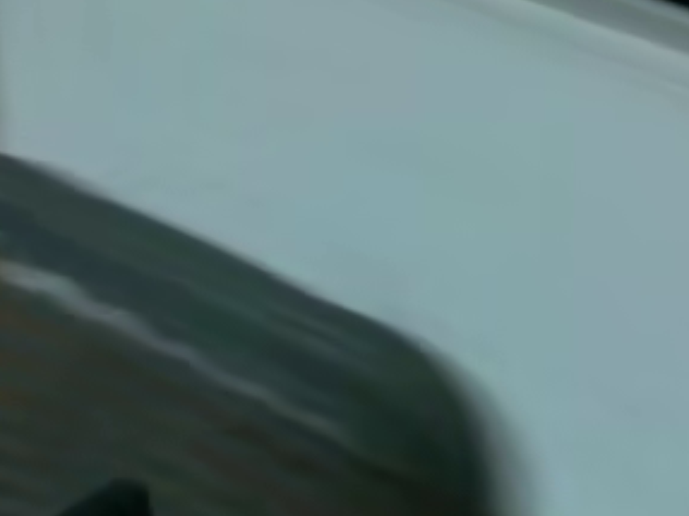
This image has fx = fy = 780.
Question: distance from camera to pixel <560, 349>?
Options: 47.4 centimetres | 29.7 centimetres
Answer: 47.4 centimetres

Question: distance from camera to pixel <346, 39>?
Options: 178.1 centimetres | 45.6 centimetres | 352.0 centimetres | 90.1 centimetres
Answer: 45.6 centimetres

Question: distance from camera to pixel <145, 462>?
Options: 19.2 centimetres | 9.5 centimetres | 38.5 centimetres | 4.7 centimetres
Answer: 38.5 centimetres

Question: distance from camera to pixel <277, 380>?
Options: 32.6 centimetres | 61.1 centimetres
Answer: 32.6 centimetres

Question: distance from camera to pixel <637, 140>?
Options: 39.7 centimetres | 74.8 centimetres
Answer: 39.7 centimetres

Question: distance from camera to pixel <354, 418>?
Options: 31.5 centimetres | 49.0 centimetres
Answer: 31.5 centimetres

